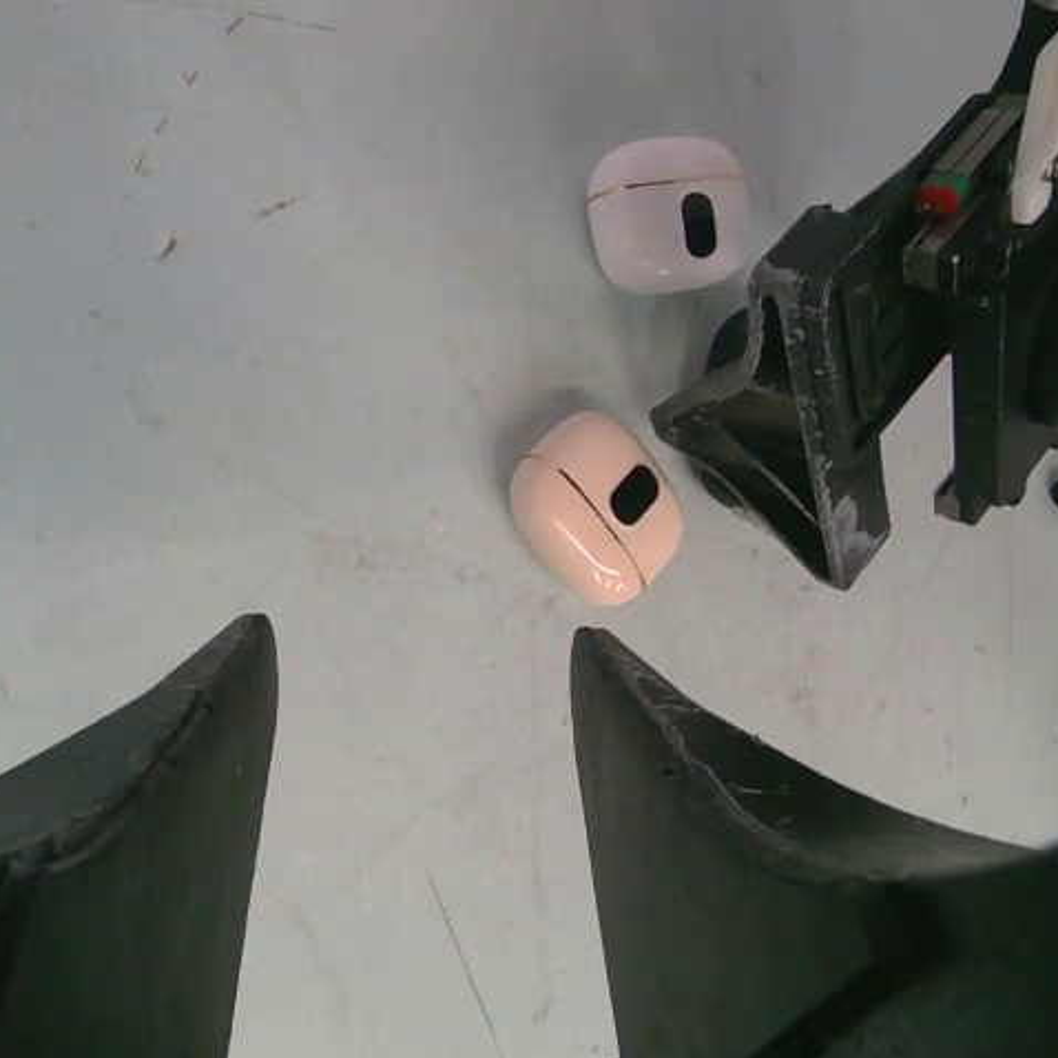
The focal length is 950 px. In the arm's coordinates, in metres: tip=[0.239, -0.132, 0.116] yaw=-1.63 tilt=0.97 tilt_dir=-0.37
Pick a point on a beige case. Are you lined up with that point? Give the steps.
Beige case: at (598, 514)
Where the gripper would land if lowered vertically: (247, 606)
Error right in the picture ≈ 0.094 m
Error up in the picture ≈ 0.025 m
Picture right, in the arm's axes = (cos(yaw), sin(yaw)) = (cos(-1.63), sin(-1.63)) = (-0.059, -0.998)
Picture up, in the arm's axes = (-sin(yaw), cos(yaw)) = (0.998, -0.059)
Move = error right × picture right + error up × picture up = 0.094 × (-0.059, -0.998) + 0.025 × (0.998, -0.059) = (0.019, -0.095) m
Target = tip + move = (0.239, -0.132) + (0.019, -0.095) = (0.258, -0.227) m
Distance to move = √(0.019² + (-0.095)²) = 0.097 m
Lined up (within 0.02 m)? 0.097 ≥ 0.02, so no
